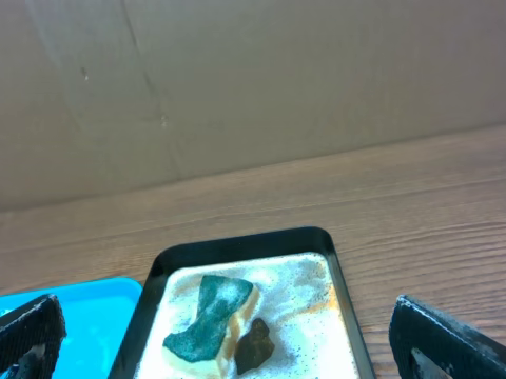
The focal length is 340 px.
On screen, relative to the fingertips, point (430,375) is lower.
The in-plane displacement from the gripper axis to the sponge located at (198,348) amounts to 2 cm to the left and 15 cm down.
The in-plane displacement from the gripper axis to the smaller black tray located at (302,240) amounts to 8 cm to the right and 13 cm down.
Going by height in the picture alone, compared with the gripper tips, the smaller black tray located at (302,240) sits higher.
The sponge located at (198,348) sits 26 cm from the camera.
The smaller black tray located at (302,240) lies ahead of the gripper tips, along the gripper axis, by 24 cm.
